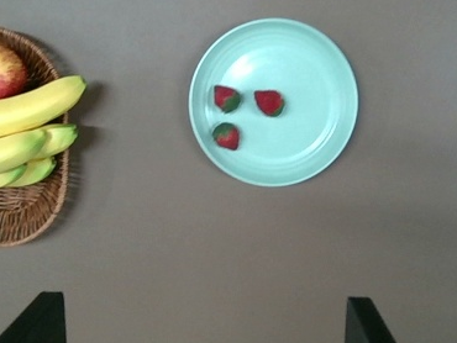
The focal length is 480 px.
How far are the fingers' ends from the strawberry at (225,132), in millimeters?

424 mm in a straight line.

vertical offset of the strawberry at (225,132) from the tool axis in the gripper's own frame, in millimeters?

Shift 39 mm up.

